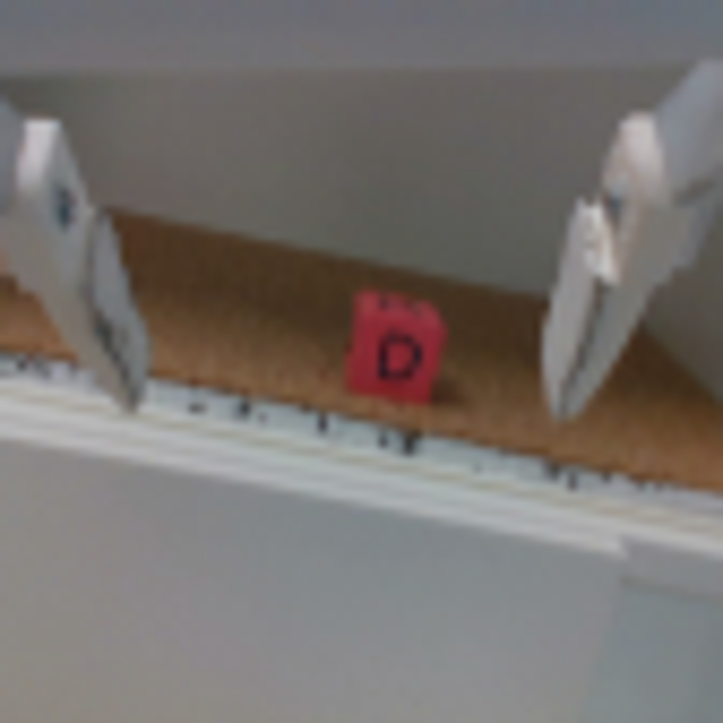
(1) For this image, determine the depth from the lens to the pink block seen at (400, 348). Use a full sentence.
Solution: From the viewpoint of this photo, the pink block seen at (400, 348) is 14.4in away.
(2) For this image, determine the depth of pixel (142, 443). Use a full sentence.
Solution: From the viewpoint of this photo, pixel (142, 443) is 12.5in away.
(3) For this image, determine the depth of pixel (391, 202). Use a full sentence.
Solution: From the viewpoint of this photo, pixel (391, 202) is 25.3in away.
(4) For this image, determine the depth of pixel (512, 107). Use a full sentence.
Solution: From the viewpoint of this photo, pixel (512, 107) is 24.6in away.
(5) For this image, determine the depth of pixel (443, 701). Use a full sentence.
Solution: From the viewpoint of this photo, pixel (443, 701) is 12.9in away.
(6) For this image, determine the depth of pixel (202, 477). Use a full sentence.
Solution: From the viewpoint of this photo, pixel (202, 477) is 12.2in away.
